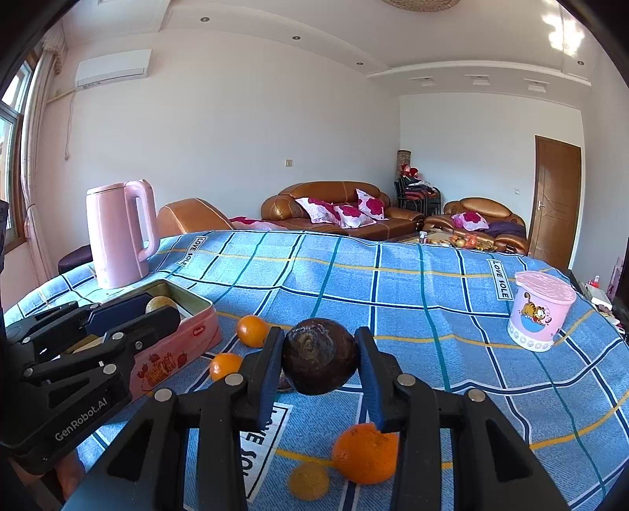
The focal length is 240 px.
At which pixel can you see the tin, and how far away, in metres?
[177,346], 0.208 metres

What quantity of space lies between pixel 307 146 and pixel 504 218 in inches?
116.24

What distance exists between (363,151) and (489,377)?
3861 mm

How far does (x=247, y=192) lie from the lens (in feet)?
8.131

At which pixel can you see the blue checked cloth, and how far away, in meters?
[413, 299], 0.345 meters

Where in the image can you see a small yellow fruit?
(309, 480)

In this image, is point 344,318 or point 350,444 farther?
point 344,318

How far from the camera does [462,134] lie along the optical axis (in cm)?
306.3

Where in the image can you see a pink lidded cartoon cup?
[541,315]

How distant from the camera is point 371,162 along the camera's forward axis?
3606 mm

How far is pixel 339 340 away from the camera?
0.334ft

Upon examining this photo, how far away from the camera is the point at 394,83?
3.119 metres

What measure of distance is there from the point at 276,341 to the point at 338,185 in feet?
10.348

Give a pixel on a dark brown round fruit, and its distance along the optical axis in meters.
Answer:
(320, 362), 0.097 meters

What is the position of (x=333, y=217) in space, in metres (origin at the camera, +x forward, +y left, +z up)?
(2.394, -0.167, 0.531)

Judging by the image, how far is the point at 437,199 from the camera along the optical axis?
3582 millimetres

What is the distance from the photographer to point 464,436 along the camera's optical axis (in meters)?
0.048

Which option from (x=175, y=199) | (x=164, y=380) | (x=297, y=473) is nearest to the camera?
(x=297, y=473)

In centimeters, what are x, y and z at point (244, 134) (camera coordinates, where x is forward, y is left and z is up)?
(224.0, 78.9, 147.8)

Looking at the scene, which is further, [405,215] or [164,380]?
[405,215]

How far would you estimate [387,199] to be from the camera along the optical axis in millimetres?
3526

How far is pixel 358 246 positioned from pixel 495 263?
0.884ft
